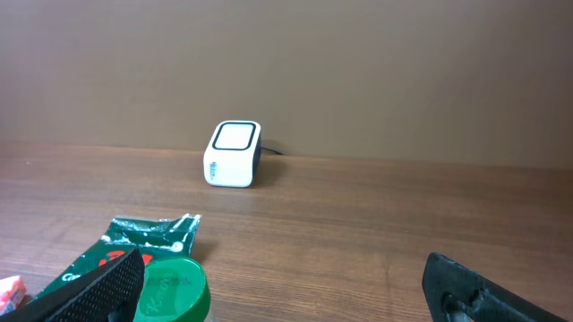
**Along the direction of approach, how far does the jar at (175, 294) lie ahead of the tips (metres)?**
0.043 metres.

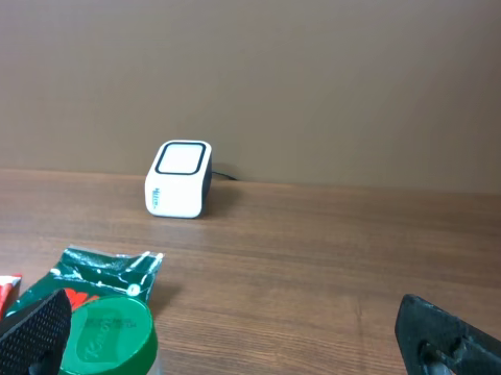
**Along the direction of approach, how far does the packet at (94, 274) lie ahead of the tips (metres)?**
0.231 metres.

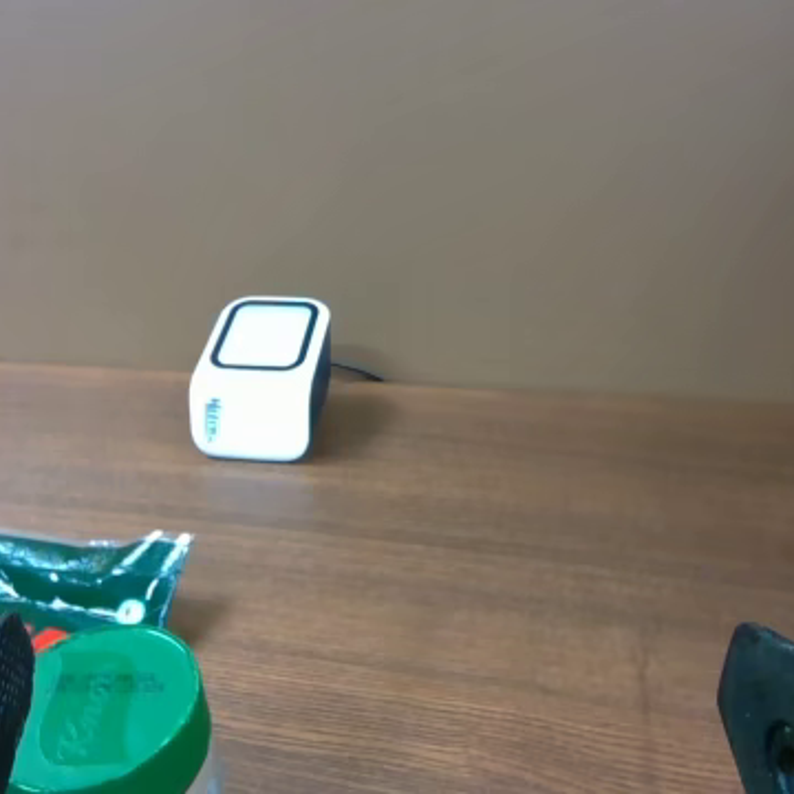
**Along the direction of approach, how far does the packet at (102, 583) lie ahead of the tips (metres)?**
0.221 metres.

